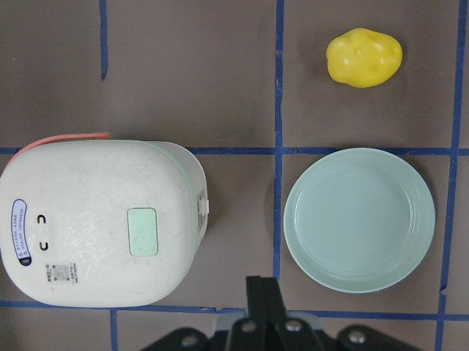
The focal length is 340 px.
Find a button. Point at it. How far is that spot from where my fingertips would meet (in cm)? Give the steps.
Where the fingertips would meet: pixel (261, 300), depth ~ 16.0 cm
Button: pixel (141, 219), depth ~ 30.4 cm
Forward = object depth - fingertip depth = 30.4 - 16.0 = 14.4 cm
Right of the fingertips ~ -9.9 cm
Down from the fingertips ~ -1.9 cm
Total distance = sqrt(forward**2 + right**2 + down**2) = sqrt(14.4**2 + (-9.9)**2 + (-1.9)**2) = 17.6 cm
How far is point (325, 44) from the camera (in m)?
0.46
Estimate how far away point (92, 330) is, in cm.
52.2
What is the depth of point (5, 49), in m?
0.48
